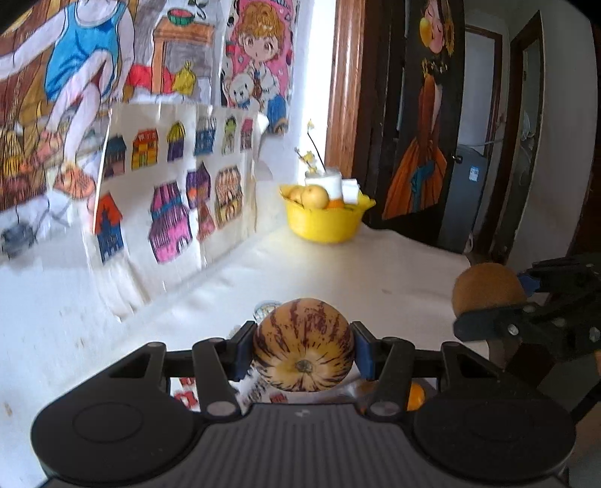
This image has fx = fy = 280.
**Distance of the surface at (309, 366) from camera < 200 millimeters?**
Yes

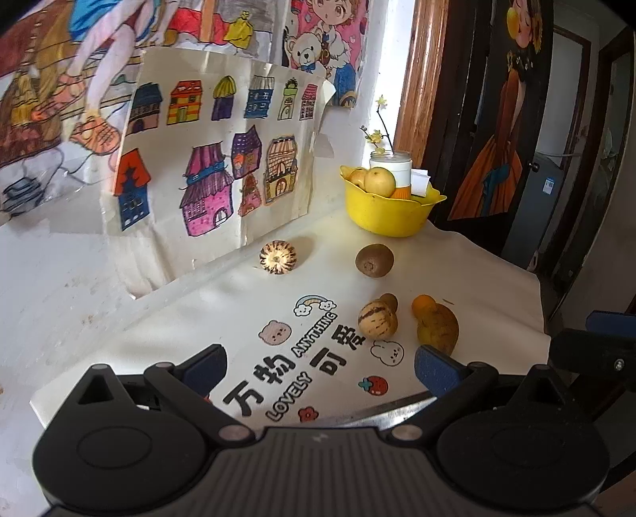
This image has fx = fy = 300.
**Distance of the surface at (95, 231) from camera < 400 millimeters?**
Yes

